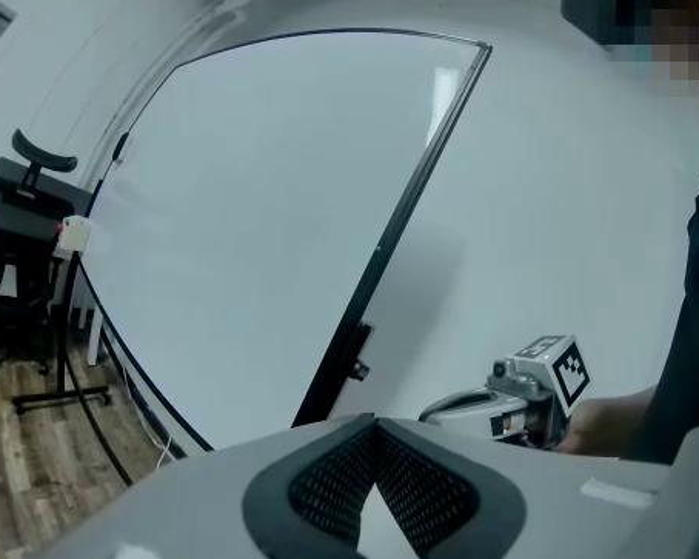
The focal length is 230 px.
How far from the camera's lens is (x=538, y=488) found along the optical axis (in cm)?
3.4

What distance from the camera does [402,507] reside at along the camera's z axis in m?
0.07

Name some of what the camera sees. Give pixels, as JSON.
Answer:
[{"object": "office chair", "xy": [13, 245]}, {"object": "whiteboard", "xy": [268, 208]}]

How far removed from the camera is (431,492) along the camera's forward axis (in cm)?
5.4

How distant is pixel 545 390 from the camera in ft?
0.54

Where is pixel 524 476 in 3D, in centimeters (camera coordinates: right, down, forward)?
(4.8, 5.4, 4.0)

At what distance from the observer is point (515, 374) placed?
0.667 ft

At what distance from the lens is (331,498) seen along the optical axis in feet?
0.21

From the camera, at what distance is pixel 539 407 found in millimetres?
162

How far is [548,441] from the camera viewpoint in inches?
5.49
